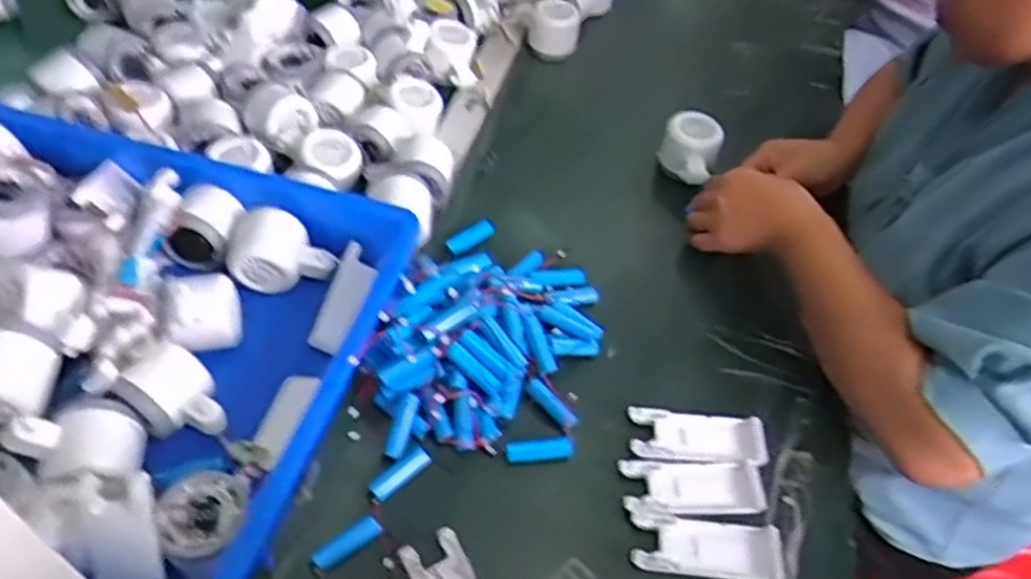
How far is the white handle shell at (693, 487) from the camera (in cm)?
56.6
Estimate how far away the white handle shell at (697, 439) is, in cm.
58.9
